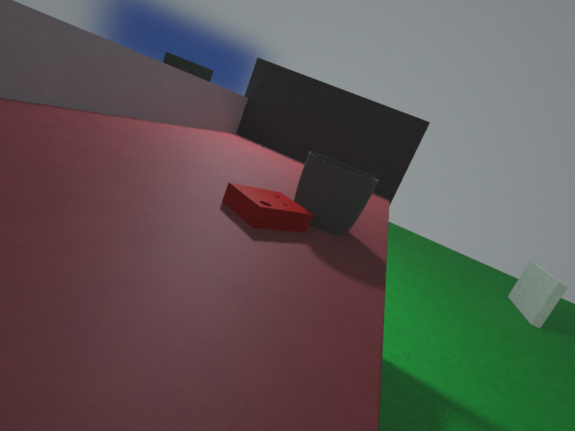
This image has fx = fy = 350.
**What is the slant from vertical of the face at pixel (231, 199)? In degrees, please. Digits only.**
0

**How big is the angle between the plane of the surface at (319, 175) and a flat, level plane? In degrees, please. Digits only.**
88

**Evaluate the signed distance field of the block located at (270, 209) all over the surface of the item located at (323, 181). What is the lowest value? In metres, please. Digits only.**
0.030

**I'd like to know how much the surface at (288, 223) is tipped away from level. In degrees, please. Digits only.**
90

